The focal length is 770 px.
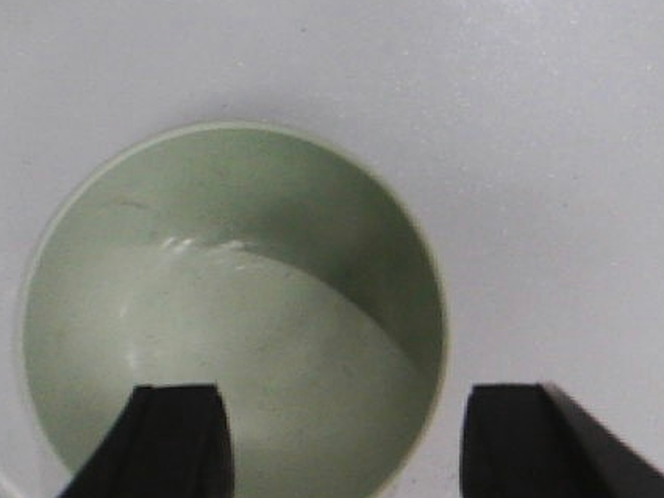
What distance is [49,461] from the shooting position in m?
0.291

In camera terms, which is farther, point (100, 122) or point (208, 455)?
point (100, 122)

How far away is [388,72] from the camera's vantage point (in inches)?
12.13

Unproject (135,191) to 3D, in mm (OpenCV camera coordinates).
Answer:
(-65, -19, 255)

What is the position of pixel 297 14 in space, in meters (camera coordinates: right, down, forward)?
(-0.014, -0.096, 0.313)

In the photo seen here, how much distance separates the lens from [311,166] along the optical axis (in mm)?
245

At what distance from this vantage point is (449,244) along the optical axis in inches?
11.67

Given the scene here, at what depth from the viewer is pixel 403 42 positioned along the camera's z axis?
310mm

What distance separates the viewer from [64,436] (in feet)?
0.789

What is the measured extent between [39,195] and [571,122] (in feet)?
0.694

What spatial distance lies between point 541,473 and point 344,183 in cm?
16.2

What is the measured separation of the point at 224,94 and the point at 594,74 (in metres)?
0.147

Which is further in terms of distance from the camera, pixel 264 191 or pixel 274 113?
pixel 274 113

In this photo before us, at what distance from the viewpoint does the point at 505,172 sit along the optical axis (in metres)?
0.300

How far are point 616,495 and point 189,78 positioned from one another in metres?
0.263

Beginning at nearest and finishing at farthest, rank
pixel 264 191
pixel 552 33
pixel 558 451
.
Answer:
1. pixel 558 451
2. pixel 264 191
3. pixel 552 33

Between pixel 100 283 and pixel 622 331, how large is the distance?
19.0 cm

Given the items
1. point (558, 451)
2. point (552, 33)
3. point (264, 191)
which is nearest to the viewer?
point (558, 451)

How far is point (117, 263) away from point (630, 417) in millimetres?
193

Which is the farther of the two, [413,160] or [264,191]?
[413,160]

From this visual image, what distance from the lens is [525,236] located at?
29.6cm

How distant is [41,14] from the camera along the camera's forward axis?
31.7 centimetres

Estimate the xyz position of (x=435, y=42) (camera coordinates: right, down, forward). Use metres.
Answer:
(0.042, -0.083, 0.309)
